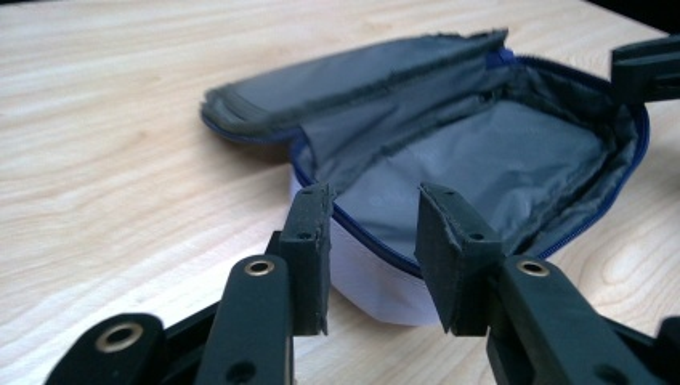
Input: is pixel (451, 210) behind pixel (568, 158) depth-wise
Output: No
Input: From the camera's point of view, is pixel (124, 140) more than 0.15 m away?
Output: Yes
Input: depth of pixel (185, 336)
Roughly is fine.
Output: 0.06 m
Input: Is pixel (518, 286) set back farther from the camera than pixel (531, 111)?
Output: No
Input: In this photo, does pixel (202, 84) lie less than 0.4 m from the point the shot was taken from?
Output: Yes
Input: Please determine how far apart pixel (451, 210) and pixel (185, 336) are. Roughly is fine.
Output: 0.06 m
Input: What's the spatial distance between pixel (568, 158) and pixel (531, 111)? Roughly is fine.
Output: 0.06 m
